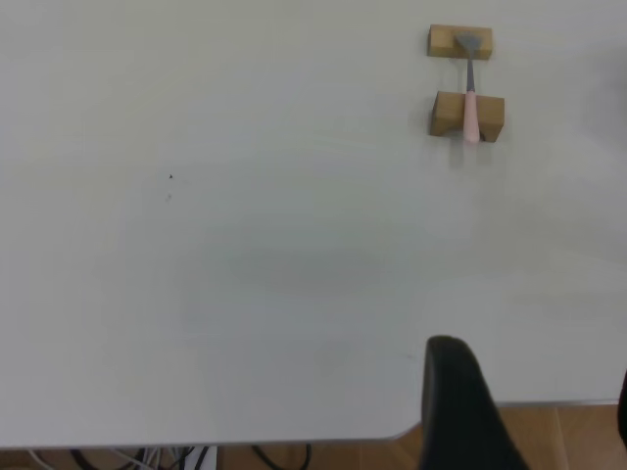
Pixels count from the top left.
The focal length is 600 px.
Tell me which of pixel <414, 57> and pixel <349, 276> is more distant from the lens.
=> Pixel <414, 57>
what is distance of pixel <494, 182> to the camera
(in m)
=> ~0.52 m
Who's closer to the camera, pixel <325, 201> or pixel <114, 19>?
=> Pixel <325, 201>
